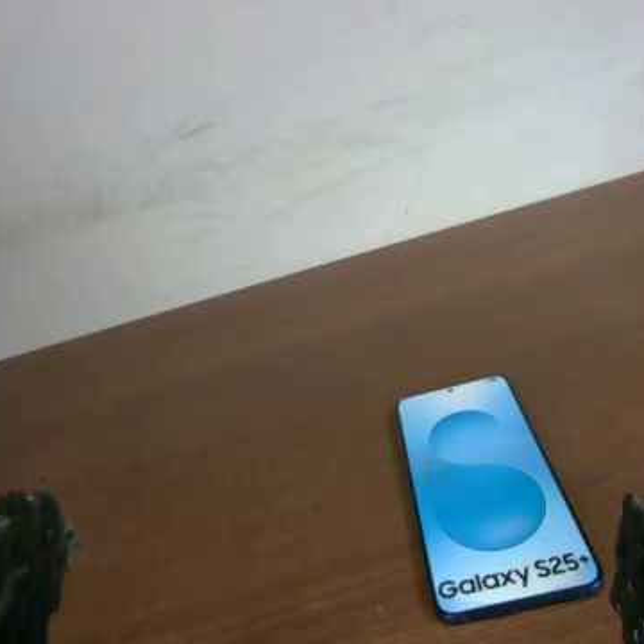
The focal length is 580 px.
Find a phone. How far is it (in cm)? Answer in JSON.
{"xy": [512, 560], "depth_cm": 26.7}
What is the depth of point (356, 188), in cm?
60.4
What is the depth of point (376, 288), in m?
0.552
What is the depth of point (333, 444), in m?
0.377
